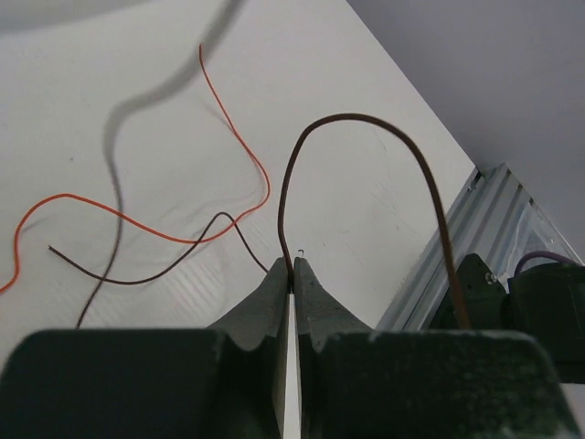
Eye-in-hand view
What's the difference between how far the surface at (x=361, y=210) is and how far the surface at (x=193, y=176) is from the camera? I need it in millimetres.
about 80 millimetres

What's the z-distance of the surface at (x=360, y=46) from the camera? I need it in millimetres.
about 469 millimetres

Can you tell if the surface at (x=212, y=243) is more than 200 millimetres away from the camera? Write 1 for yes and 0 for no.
1

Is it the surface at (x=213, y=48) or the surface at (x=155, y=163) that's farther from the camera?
the surface at (x=213, y=48)

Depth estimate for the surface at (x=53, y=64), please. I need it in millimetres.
about 260 millimetres

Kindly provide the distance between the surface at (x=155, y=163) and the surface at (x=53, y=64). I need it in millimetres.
about 101 millimetres

